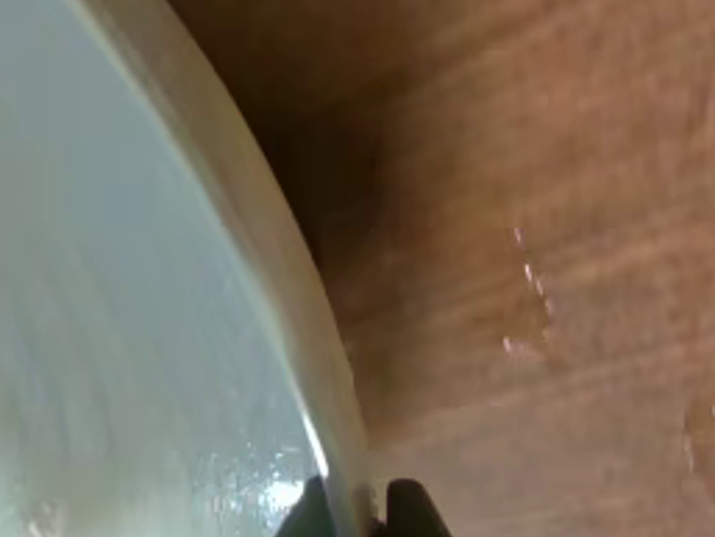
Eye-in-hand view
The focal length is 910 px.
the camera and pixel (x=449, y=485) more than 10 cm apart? Yes
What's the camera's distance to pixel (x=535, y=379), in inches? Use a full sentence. In this image, the depth of pixel (x=535, y=379) is roughly 4.9 in.
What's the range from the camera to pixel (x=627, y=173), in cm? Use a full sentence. Pixel (x=627, y=173) appears at a camera distance of 10.6 cm.
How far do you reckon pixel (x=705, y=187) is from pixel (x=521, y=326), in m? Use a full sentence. The 3D distance between pixel (x=705, y=187) and pixel (x=521, y=326) comes to 0.030 m.
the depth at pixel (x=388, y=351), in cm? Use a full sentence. The depth of pixel (x=388, y=351) is 13.1 cm.
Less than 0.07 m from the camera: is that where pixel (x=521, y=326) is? No
